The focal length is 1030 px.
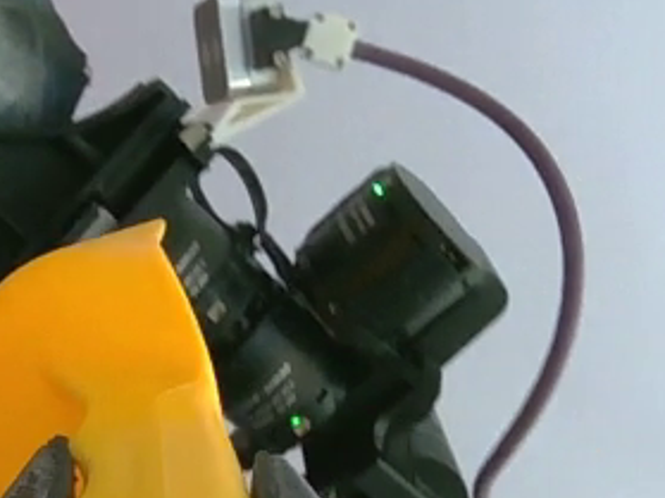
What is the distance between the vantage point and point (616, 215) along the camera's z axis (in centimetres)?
86.6

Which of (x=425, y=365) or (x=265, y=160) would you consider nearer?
(x=425, y=365)

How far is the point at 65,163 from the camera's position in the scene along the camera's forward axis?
379 mm

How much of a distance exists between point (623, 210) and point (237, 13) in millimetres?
534

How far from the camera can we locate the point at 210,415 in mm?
151

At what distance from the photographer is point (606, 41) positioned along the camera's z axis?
841mm

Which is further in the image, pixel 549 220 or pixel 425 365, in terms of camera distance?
pixel 549 220

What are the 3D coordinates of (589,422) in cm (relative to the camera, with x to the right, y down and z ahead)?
(21.0, 14.7, 89.2)

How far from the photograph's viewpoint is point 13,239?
1.222 ft

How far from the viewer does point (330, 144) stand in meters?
0.827

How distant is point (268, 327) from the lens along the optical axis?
1.321 ft

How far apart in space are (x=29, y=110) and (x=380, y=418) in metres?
0.181

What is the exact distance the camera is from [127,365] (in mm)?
162

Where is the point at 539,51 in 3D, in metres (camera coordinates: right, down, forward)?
(0.153, -0.149, 0.837)

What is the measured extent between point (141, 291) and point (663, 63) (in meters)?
0.748

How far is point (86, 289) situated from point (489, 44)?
0.697 metres

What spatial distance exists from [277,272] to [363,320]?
0.039 metres

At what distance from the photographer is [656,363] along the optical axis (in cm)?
89.0

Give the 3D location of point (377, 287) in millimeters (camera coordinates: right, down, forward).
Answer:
(15, 15, 400)

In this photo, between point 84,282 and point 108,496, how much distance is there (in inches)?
2.22
